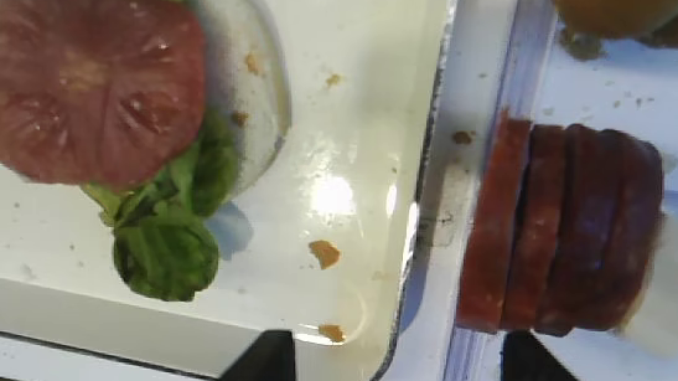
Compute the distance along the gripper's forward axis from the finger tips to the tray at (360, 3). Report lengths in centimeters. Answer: 11.1 centimeters ahead.
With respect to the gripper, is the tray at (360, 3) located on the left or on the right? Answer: I'm going with left.
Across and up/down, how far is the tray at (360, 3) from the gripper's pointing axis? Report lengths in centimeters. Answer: You'd move 1.2 centimeters to the left and 5.8 centimeters up.
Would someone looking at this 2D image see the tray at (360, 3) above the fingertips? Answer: Yes.
